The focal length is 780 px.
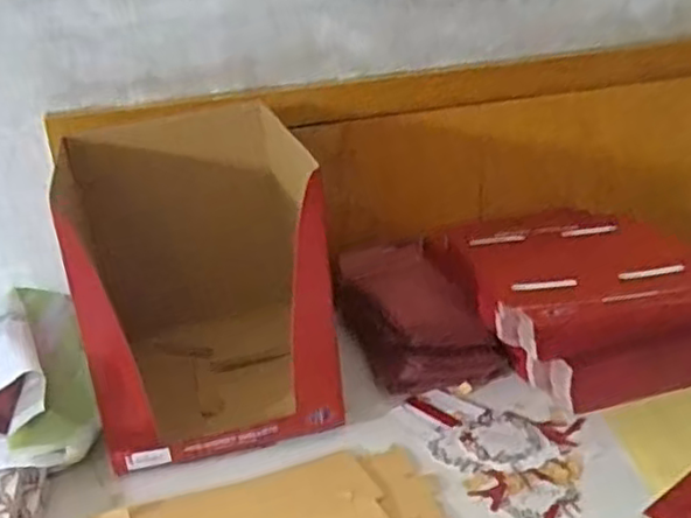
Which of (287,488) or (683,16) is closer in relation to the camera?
(287,488)

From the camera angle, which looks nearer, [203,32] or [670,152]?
[203,32]

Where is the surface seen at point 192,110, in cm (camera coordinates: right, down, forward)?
(-15.4, -14.9, 77.3)

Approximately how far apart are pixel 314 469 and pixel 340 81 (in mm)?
419

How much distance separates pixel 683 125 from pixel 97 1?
68.3cm

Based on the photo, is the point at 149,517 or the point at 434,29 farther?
the point at 434,29

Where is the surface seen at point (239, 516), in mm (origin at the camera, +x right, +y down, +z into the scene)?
(-80, 194, 582)

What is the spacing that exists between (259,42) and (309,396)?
38.5cm

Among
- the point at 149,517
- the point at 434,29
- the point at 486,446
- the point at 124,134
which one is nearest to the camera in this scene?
the point at 149,517

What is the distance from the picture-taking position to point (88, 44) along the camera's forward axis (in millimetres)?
770

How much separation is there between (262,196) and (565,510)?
0.406m

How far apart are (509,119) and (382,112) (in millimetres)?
146

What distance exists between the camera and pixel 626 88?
914 mm

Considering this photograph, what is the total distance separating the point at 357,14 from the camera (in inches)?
32.67

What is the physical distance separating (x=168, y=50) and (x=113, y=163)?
0.134 meters

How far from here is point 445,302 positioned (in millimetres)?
785

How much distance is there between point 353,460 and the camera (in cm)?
64.5

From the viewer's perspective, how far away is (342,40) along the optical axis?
2.736ft

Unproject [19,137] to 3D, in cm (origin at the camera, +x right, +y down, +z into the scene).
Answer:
(-33.7, -12.6, 78.6)

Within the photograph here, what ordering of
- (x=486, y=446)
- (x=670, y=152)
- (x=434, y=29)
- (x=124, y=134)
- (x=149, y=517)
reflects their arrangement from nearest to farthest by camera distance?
(x=149, y=517) < (x=486, y=446) < (x=124, y=134) < (x=434, y=29) < (x=670, y=152)

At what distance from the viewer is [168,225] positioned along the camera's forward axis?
789mm

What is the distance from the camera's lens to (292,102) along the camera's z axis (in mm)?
831

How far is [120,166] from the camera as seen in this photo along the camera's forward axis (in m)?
0.764
